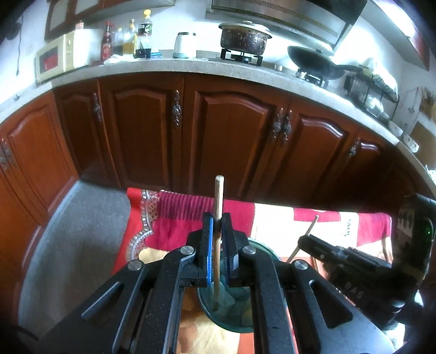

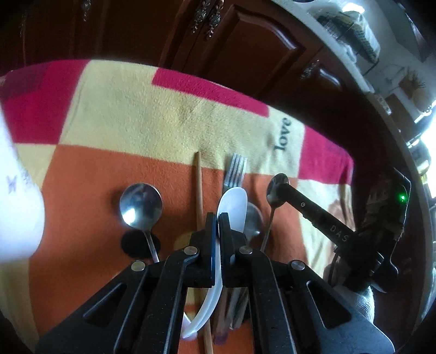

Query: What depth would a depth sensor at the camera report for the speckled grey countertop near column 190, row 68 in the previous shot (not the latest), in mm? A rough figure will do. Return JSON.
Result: {"value_mm": 478}
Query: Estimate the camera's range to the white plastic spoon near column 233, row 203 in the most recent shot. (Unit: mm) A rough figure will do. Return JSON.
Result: {"value_mm": 138}
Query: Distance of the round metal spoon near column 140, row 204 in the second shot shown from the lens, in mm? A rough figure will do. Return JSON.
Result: {"value_mm": 136}
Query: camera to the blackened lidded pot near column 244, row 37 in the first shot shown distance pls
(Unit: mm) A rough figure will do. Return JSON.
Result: {"value_mm": 512}
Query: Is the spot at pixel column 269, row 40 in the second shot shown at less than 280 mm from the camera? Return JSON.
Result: {"value": false}
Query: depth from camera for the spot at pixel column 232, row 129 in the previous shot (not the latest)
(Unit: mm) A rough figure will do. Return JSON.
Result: {"value_mm": 647}
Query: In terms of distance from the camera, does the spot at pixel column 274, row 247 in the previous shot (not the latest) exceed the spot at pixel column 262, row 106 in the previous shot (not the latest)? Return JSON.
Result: {"value": false}
